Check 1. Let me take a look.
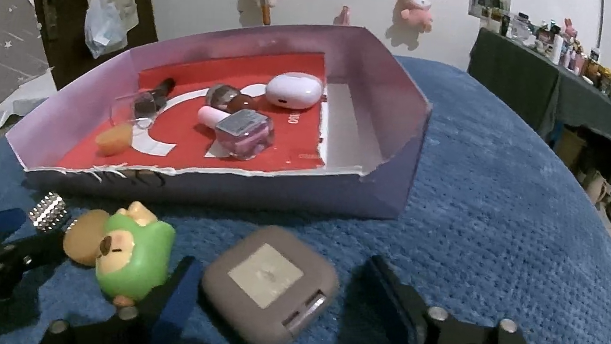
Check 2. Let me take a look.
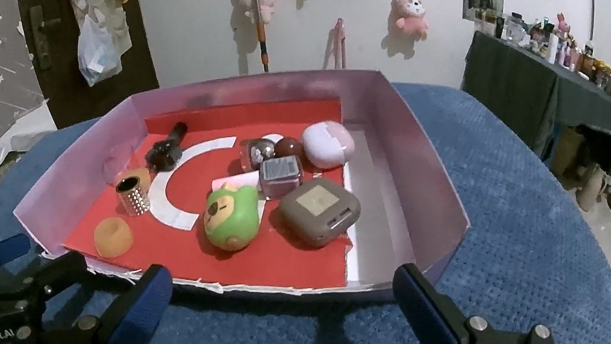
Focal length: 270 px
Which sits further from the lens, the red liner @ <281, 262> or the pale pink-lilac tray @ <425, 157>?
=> red liner
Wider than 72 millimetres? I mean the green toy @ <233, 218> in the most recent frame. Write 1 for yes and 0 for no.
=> 0
